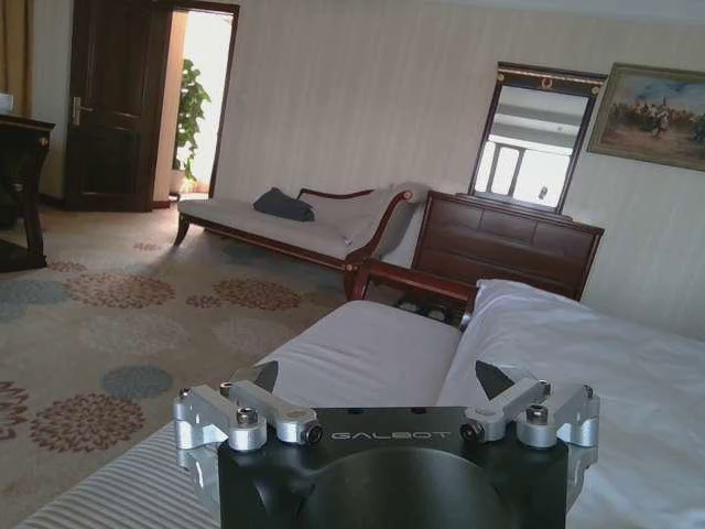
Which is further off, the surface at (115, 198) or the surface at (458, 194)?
The surface at (115, 198)
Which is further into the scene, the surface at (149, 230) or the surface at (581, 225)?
The surface at (149, 230)
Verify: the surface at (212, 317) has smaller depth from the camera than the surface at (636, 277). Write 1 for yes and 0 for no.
1
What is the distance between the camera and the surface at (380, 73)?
336cm
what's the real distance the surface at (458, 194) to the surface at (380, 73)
114cm
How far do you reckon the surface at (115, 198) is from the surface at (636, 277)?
425cm
